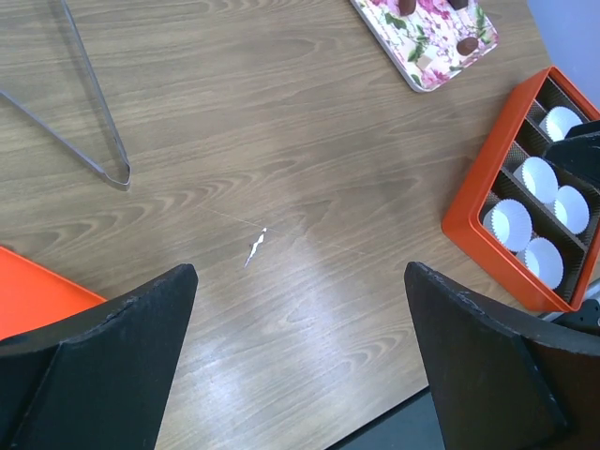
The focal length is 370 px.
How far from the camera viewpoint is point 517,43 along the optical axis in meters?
0.622

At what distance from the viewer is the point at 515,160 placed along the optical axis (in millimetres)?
537

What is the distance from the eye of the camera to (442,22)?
0.560 m

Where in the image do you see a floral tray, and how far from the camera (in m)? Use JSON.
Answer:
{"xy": [427, 47], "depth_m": 0.538}

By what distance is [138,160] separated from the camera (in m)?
0.370

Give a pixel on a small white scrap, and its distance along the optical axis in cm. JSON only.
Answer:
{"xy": [254, 248], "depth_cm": 39.7}

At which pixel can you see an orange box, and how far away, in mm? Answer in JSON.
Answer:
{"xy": [478, 202], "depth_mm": 454}

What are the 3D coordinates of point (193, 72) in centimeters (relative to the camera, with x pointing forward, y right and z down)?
(40.8, -12.3, -17.4)

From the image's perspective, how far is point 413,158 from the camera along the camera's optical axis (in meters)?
0.496

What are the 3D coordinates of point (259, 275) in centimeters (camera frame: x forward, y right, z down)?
(39.3, -4.7, 5.1)

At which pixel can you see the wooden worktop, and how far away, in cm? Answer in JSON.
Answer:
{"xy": [281, 122], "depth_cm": 43.5}

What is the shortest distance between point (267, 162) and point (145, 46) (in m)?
0.181

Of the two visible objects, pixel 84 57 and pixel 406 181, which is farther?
pixel 406 181

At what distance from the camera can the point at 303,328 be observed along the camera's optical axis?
1.313 ft

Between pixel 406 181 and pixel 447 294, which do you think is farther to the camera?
pixel 406 181

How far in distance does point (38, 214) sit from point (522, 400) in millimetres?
388

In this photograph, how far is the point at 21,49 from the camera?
35.2cm

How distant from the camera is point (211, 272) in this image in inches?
14.83

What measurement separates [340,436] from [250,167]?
310 mm

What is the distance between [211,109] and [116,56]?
10.9 centimetres

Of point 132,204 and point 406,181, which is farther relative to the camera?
point 406,181

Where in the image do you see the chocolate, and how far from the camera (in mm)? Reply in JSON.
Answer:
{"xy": [467, 44], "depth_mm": 564}
